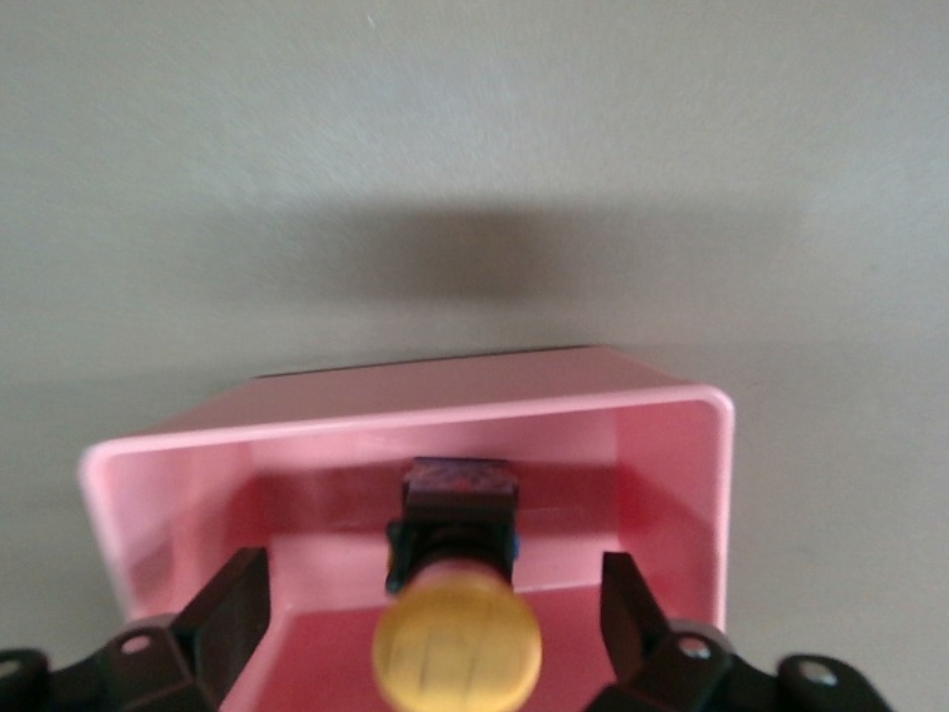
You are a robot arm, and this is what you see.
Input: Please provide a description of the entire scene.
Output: A pink, open-topped container with rounded corners rests against a plain grey surface. In front of its opening is an object with a round yellow end and a darker section behind it, flanked by two black gripper fingers. A soft, dark shadow falls on the grey surface beyond the container.
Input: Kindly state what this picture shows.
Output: The picture shows a robotic gripper's black fingers at a pink open container, with a round yellow-ended object between them.
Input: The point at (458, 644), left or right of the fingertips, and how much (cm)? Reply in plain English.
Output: 0.6 centimetres to the right, approximately.
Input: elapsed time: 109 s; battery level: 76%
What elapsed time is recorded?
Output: The recorded elapsed time is 109 s.
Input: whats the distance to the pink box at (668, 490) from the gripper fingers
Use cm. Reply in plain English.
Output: 7.0 centimetres away.
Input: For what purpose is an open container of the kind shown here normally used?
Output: It is normally used for holding or storing items.
